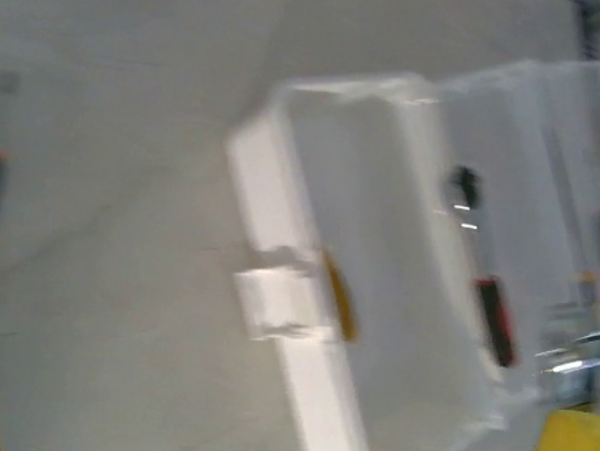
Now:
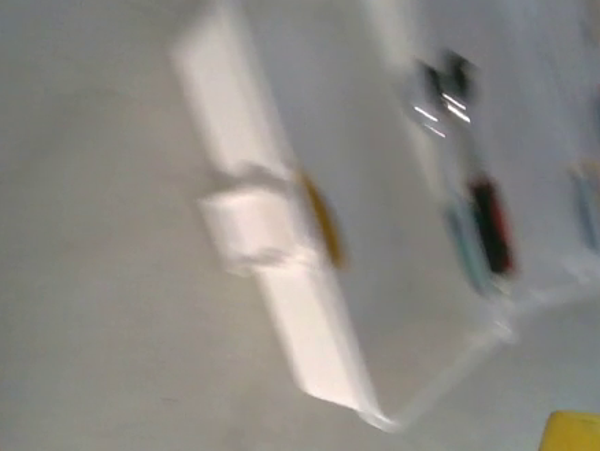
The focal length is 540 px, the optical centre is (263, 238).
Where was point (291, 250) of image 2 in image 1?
[308, 324]
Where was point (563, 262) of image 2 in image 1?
[558, 362]
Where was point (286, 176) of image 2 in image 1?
[312, 259]
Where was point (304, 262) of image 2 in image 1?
[319, 336]
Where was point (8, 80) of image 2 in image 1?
[86, 153]
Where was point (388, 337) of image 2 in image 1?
[389, 414]
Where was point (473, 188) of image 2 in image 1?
[479, 285]
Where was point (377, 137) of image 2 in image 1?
[396, 227]
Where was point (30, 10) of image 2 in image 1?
[112, 97]
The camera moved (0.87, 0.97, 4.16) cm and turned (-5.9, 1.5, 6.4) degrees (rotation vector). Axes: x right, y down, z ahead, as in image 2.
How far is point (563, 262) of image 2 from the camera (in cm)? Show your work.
Match in image 1: (558, 362)
Lens distortion: small
Without the rotation = (558, 362) rotated by (5.9, -1.5, -6.4) degrees = (544, 272)
Parallax in x = 544 - 563 = -19 px
Pixels from centre = 544 - 263 = 281 px
Depth = (focal length * move right - pixels from centre * move ahead) / parallax = (540 * 0.87 - 281 * 4.16) / (-19) = (469.8 - 1168.96) / (-19) = -699.16 / (-19) = 36.8 cm
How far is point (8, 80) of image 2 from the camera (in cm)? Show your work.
Match in image 1: (86, 153)
Lens distortion: small
Without the rotation = (86, 153) rotated by (5.9, -1.5, -6.4) degrees = (55, 116)
Parallax in x = 55 - 8 = 47 px
Pixels from centre = 55 - 263 = -208 px
Depth = (focal length * move right - pixels from centre * move ahead) / parallax = (540 * 0.87 - (-208) * 4.16) / 47 = (469.8 - (-865.28)) / 47 = 1335.08 / 47 = 28.4 cm
